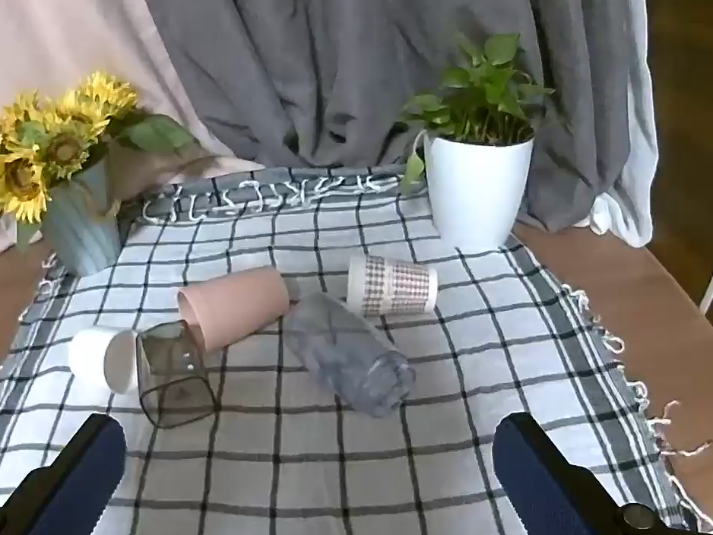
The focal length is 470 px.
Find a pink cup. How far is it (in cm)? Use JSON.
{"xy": [236, 307], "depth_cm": 47.1}
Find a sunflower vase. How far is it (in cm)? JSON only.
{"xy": [82, 227], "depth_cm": 59.6}
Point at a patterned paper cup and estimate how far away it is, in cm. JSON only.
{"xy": [394, 284], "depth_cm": 47.6}
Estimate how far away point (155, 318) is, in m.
0.55
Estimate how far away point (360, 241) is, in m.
0.64
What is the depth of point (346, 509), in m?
0.34
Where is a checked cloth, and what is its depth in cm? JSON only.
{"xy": [302, 485], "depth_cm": 36.0}
